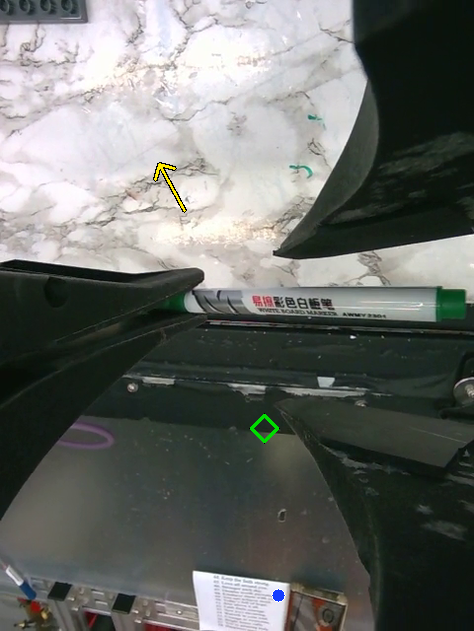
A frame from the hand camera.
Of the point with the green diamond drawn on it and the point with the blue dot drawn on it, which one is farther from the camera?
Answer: the point with the blue dot drawn on it
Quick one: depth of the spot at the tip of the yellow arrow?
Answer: around 31.5 centimeters
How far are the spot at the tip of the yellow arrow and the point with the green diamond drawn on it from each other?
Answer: around 28.2 centimeters
